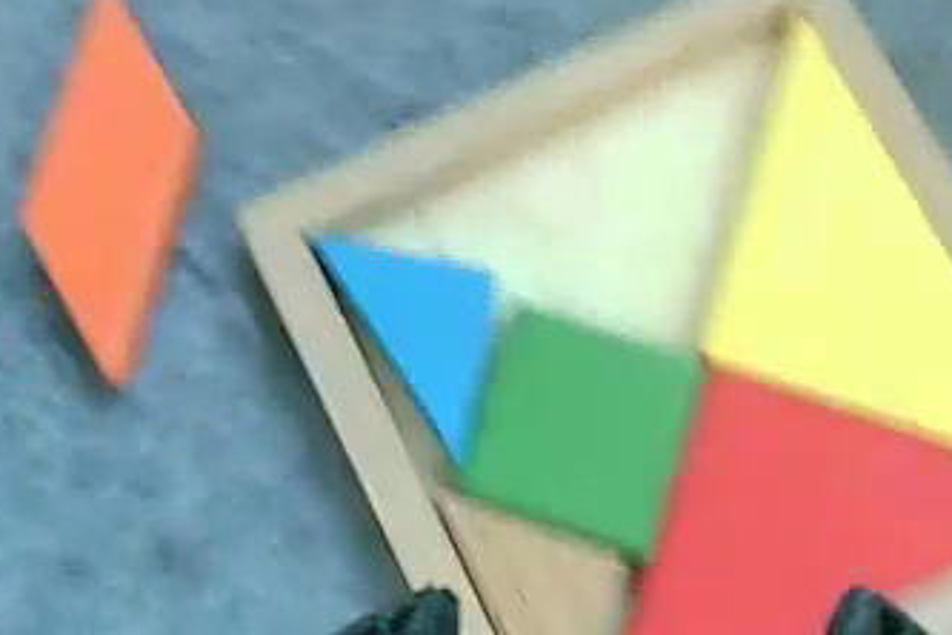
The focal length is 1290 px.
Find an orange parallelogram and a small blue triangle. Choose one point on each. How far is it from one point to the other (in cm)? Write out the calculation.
Orange parallelogram: at (110, 184), depth ≈ 22.9 cm
Small blue triangle: at (427, 324), depth ≈ 22.6 cm
Gap across the image ≈ 6.2 cm
Depth gap = 22.9 - 22.6 = 0.3 cm
Total distance = √(gap across the image² + depth gap²) = √(6.2² + 0.3²) = 6.2 cm
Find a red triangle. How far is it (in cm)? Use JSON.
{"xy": [793, 513], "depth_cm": 21.8}
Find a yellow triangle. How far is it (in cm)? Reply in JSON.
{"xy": [864, 284], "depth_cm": 22.8}
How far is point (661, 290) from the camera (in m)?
0.233
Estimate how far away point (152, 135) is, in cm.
23.1
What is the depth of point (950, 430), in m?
0.222
